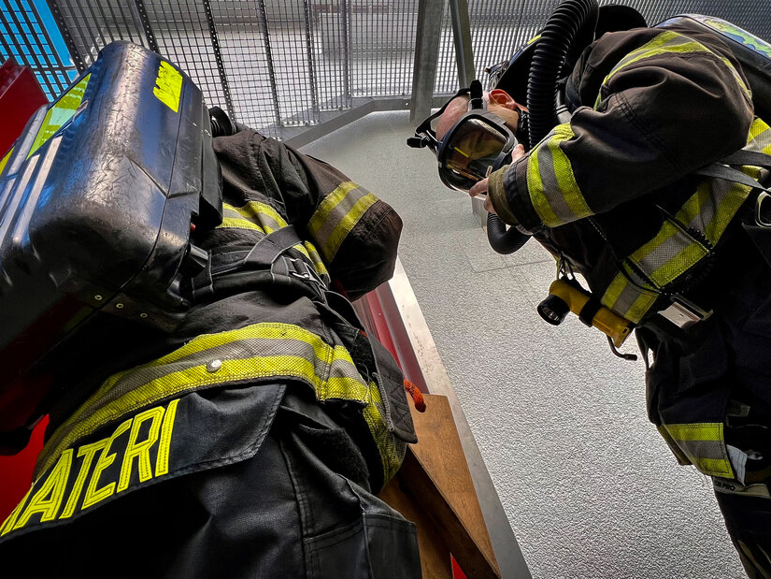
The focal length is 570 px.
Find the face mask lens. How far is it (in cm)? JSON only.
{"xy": [472, 152], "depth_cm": 110.2}
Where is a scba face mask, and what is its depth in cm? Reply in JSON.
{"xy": [468, 142], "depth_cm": 109.2}
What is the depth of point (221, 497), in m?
0.56
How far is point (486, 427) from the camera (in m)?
1.41
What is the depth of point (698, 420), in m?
0.87
